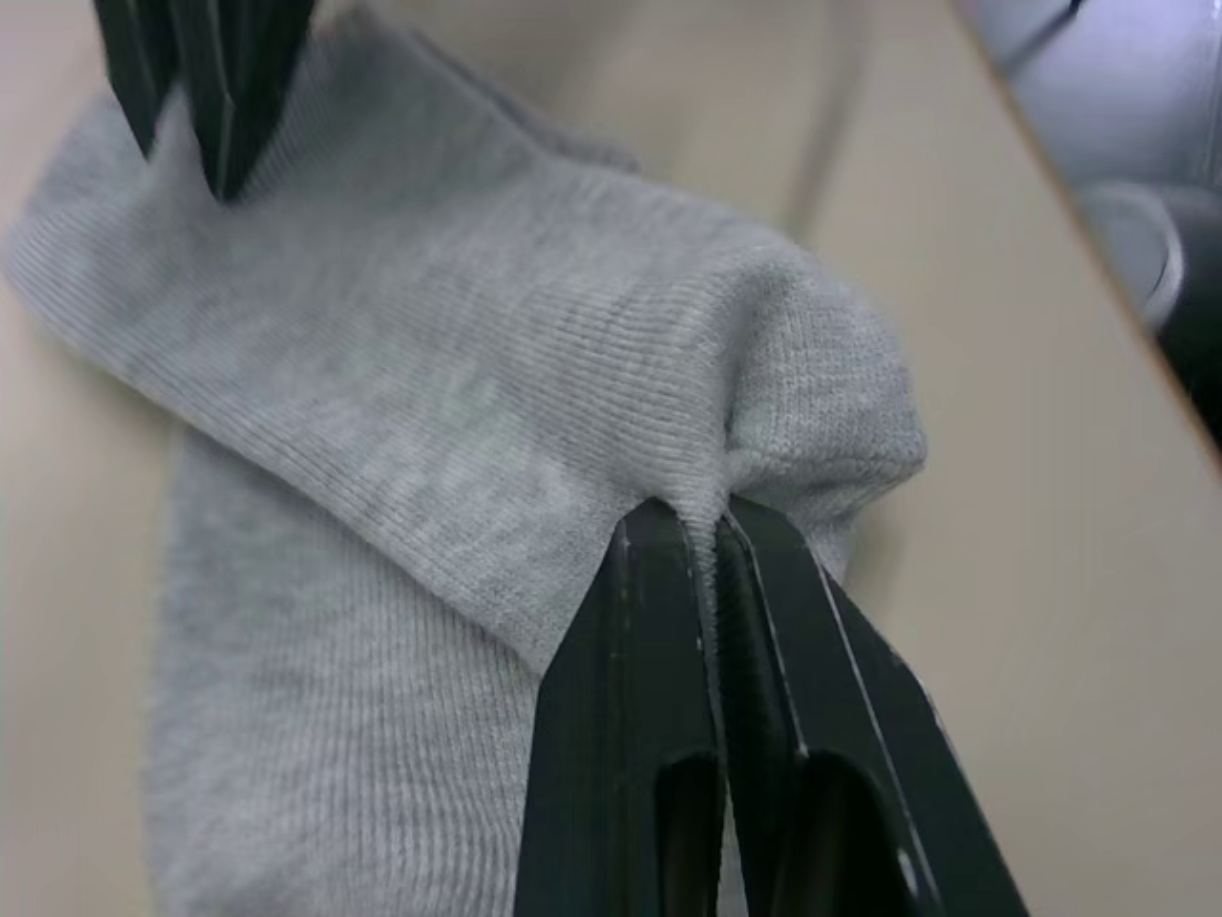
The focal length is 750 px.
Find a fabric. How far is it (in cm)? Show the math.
Pixel: (455, 339)
Endpoints: (171, 524), (899, 350)
Apparent size = sqrt((899 - 171)^2 + (524 - 350)^2) = 749 px
Physical size ≈ 11.4 cm
Depth = focal length * physical size / apparent size = 750 * 11.4 / 749 = 11.4 cm
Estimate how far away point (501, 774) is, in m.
0.092
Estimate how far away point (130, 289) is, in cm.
13.1
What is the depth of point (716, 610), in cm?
7.7
